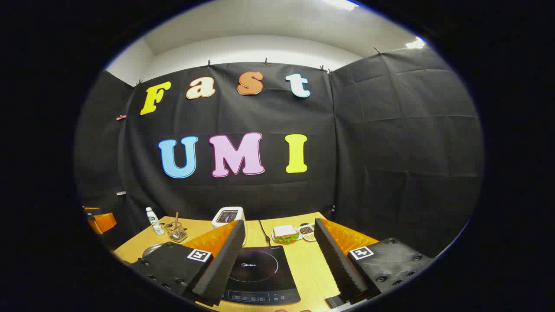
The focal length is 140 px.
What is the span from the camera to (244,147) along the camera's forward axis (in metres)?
0.928

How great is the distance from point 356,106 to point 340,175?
635 millimetres

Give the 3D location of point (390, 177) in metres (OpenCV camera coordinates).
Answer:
(0.697, 0.120, 0.666)

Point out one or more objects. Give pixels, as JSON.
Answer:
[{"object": "induction cooktop", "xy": [260, 275]}]

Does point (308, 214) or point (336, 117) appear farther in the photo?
point (336, 117)

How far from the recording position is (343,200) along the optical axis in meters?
1.018

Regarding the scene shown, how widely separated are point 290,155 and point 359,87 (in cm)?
83.2

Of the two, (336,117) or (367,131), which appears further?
(336,117)

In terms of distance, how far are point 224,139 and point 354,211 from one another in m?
1.138

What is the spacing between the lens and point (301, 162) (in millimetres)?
1022

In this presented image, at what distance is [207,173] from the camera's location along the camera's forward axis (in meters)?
0.879

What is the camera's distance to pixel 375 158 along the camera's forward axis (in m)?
0.768

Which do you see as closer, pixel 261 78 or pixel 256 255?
pixel 256 255

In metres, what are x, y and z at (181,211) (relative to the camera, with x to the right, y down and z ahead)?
(-0.748, 0.450, 0.814)

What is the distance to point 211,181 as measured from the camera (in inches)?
34.86

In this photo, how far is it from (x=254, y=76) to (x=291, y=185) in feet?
3.332

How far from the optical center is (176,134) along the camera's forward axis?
2.638 ft

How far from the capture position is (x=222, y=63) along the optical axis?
84.9 cm
